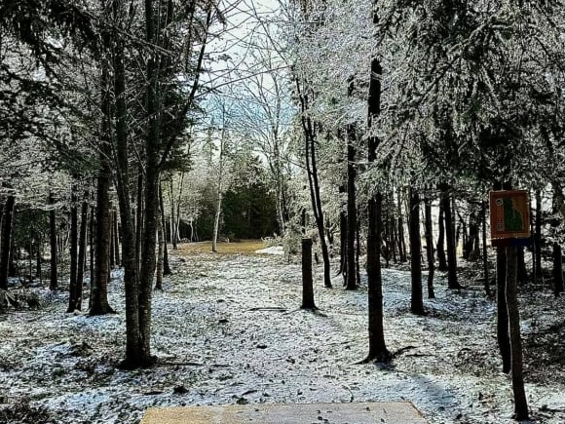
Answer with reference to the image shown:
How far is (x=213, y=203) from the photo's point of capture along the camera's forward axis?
128 feet

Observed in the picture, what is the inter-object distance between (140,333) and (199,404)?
2.38 metres

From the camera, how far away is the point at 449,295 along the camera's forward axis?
584 inches

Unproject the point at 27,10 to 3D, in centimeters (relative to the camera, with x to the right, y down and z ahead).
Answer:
(-190, -150, 405)

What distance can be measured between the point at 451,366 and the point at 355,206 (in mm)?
7998

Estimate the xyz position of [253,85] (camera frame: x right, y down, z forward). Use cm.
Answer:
(-103, -450, 1952)

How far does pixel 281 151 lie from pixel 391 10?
17.7 meters

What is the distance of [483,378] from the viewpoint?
730cm

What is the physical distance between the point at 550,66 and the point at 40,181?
35.5 ft

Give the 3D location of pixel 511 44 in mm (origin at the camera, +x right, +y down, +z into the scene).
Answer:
(1947, -1421, 4744)

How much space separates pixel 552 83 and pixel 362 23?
4.18 meters

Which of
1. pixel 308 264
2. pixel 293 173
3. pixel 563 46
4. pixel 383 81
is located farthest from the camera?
pixel 293 173

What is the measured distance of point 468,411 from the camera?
19.9ft

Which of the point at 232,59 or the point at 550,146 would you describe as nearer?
the point at 550,146

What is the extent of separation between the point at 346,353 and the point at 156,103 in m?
5.11

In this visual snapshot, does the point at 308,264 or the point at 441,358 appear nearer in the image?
the point at 441,358

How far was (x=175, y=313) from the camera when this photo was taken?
1297 cm

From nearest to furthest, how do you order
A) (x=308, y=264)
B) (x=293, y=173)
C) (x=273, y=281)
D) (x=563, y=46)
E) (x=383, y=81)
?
(x=563, y=46), (x=383, y=81), (x=308, y=264), (x=273, y=281), (x=293, y=173)

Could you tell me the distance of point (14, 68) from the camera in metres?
9.95

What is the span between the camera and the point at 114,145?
8633 millimetres

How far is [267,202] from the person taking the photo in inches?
1637

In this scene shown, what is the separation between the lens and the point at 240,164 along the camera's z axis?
3231cm

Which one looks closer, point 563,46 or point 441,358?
point 563,46
